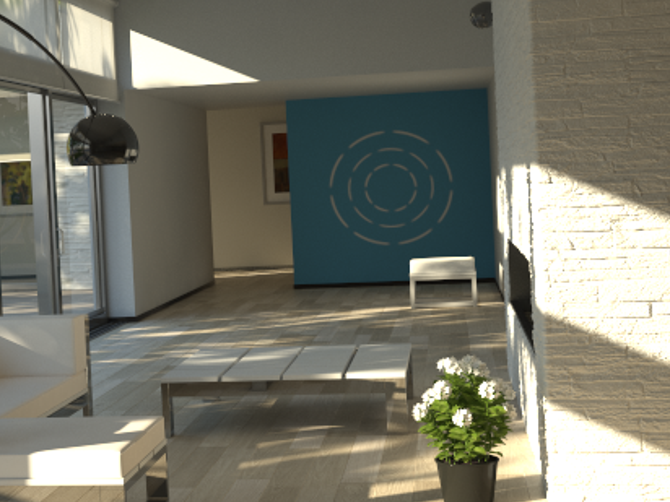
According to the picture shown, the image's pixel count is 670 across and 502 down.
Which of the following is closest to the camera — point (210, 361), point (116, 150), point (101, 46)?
point (116, 150)

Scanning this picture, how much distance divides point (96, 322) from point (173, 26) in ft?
9.34

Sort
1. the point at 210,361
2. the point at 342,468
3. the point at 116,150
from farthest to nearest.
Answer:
the point at 210,361 > the point at 342,468 > the point at 116,150

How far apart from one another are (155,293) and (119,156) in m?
9.15

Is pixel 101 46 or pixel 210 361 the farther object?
pixel 101 46

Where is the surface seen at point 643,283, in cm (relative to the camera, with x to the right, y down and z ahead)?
(112, 12, 551)

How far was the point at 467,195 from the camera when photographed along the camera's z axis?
54.6ft

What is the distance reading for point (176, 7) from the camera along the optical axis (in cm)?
1333

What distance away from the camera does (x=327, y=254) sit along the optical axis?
55.1 ft

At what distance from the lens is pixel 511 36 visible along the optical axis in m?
6.81

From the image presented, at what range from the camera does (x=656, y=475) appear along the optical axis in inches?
218

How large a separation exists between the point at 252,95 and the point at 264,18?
2162 mm

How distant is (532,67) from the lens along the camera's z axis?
5.50m

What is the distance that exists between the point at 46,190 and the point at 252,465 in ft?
17.8

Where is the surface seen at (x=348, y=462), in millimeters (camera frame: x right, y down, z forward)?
(56, 943, 6530)

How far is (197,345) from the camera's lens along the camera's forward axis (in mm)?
11408

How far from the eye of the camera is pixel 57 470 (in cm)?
494

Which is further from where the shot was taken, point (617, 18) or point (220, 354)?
point (220, 354)

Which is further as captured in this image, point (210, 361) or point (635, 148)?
point (210, 361)

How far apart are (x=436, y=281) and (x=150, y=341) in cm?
561

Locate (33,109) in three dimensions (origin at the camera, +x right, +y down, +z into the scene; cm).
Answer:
(-236, -111, 1110)

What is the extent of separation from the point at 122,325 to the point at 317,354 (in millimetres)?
5571

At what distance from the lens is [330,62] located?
43.5 feet
